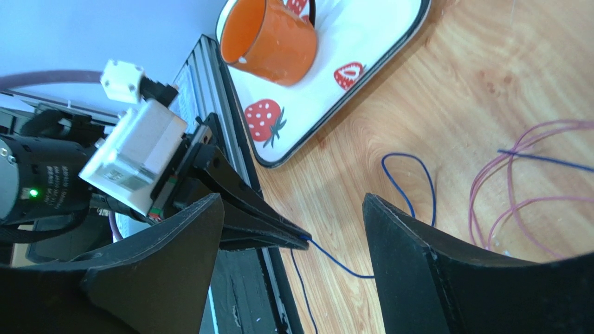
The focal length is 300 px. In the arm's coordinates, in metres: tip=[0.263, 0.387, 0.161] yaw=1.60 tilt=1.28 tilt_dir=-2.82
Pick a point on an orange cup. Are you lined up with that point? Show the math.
Orange cup: pixel (267, 38)
Where the gripper would land, going straight down: (414, 220)
Offset right in the picture ≈ -0.097 m
Offset up in the picture ≈ 0.189 m
Picture right, in the arm's axes = (cos(yaw), sin(yaw)) = (cos(1.60), sin(1.60)) = (-0.029, 1.000)
Picture up, in the arm's axes = (-sin(yaw), cos(yaw)) = (-1.000, -0.029)
Move = offset right · picture right + offset up · picture up = -0.097 · (-0.029, 1.000) + 0.189 · (-1.000, -0.029) = (-0.186, -0.102) m
Target = tip + move = (0.263, 0.387) + (-0.186, -0.102) = (0.077, 0.285) m
Length of the move = √((-0.186)² + (-0.102)²) = 0.212 m
Lined up (within 0.02 m)? 0.212 ≥ 0.02, so no
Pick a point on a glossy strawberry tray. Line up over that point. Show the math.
Glossy strawberry tray: pixel (365, 28)
Where the gripper would land, going straight down: (414, 220)
Offset right in the picture ≈ -0.022 m
Offset up in the picture ≈ 0.201 m
Picture right, in the arm's axes = (cos(yaw), sin(yaw)) = (cos(1.60), sin(1.60)) = (-0.029, 1.000)
Picture up, in the arm's axes = (-sin(yaw), cos(yaw)) = (-1.000, -0.029)
Move = offset right · picture right + offset up · picture up = -0.022 · (-0.029, 1.000) + 0.201 · (-1.000, -0.029) = (-0.200, -0.028) m
Target = tip + move = (0.263, 0.387) + (-0.200, -0.028) = (0.063, 0.359) m
Length of the move = √((-0.200)² + (-0.028)²) = 0.202 m
Lined up already (within 0.02 m)? 0.202 ≥ 0.02, so no
